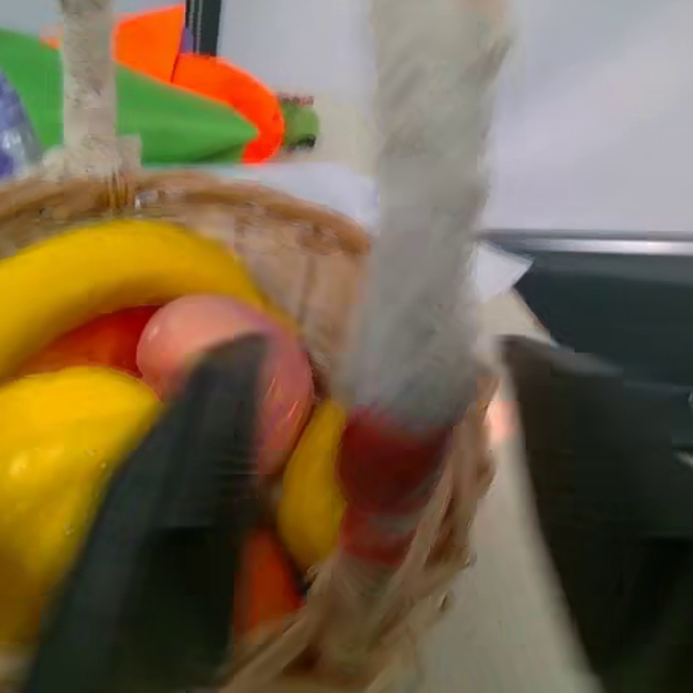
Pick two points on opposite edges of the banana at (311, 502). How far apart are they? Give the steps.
Physical span ≈ 5.8 cm
Opposite edges: (304, 569), (322, 403)
Apparent span = sqrt((322 - 304)^2 + (569 - 403)^2) = 167 px
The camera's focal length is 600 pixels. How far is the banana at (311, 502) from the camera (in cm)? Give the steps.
Distance from the camera = focal length * physical span / apparent span = 600 * 5.8 / 167 = 20.8 cm
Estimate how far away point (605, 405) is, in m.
0.073
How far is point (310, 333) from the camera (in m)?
0.244
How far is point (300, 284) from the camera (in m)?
0.253
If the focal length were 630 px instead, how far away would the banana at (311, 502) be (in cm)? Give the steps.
Distance from the camera = focal length * physical span / apparent span = 630 * 5.8 / 167 = 21.9 cm
